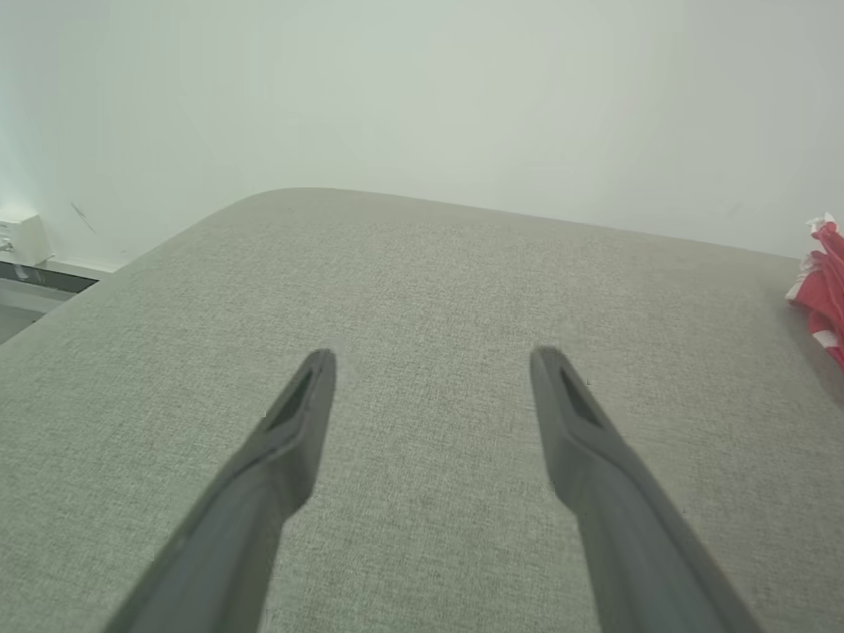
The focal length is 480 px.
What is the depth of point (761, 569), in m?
0.198
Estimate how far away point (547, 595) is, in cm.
19.1
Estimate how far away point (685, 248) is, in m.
0.445
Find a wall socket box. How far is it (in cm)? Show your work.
Location: (14, 226)
Edges: (7, 208), (26, 264)
Span in the image = √((26 − 7)² + (264 − 208)²) = 59 px
Physical span ≈ 10.7 cm
Distance from the camera = focal length × physical span / span in the image = 480 × 10.7 / 59 = 87.1 cm
